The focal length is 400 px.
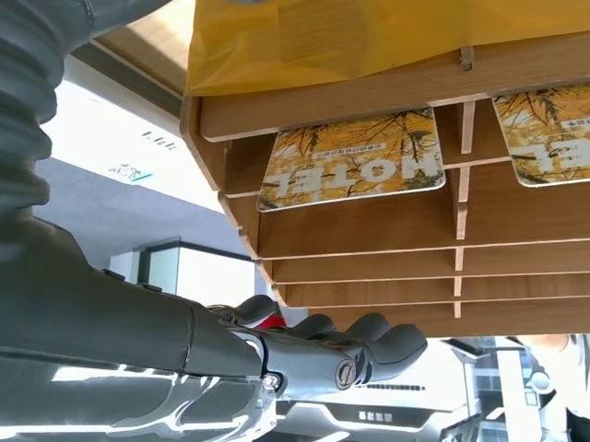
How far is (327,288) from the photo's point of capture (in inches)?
9.59

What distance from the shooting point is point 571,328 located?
21.2 cm

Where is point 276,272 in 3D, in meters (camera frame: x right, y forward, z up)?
(-0.010, 0.227, -0.029)

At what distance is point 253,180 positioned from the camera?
0.17 m

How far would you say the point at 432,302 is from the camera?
22.1 cm

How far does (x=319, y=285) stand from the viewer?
245 mm

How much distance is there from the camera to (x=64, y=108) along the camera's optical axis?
0.20 metres

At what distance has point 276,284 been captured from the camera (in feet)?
0.76

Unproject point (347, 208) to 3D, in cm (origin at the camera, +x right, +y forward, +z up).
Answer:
(2.7, 20.5, 0.6)

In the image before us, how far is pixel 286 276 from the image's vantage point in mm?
224

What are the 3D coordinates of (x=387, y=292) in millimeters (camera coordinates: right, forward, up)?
(55, 231, -42)

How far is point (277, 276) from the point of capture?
226mm
